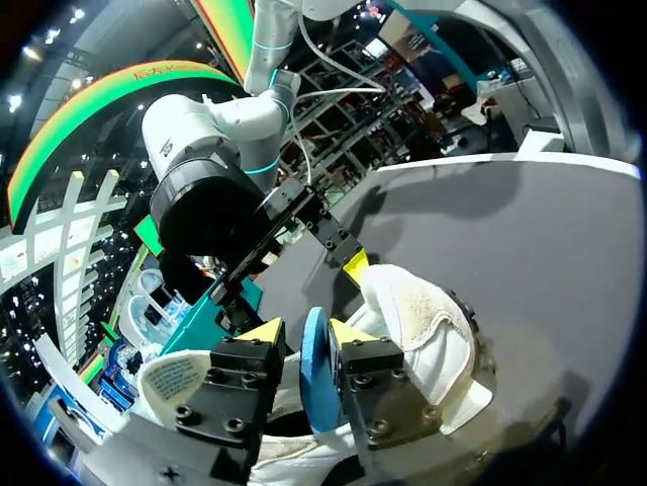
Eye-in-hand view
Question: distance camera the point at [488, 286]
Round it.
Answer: about 0.14 m

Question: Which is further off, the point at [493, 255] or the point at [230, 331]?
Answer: the point at [230, 331]

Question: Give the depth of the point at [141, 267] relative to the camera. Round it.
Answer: about 5.23 m

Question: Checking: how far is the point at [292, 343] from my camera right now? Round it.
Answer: about 0.32 m

